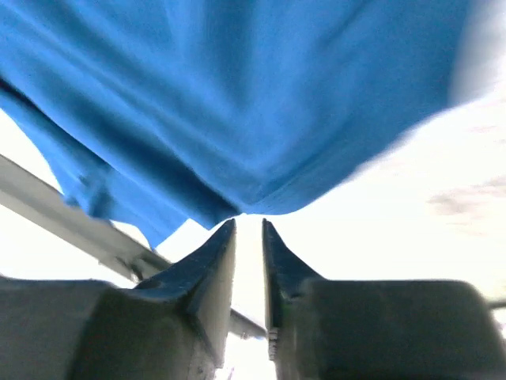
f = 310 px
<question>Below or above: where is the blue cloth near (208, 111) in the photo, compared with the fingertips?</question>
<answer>above</answer>
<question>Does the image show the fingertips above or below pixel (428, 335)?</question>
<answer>above</answer>
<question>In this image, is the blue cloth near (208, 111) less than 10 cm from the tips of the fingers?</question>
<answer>yes</answer>
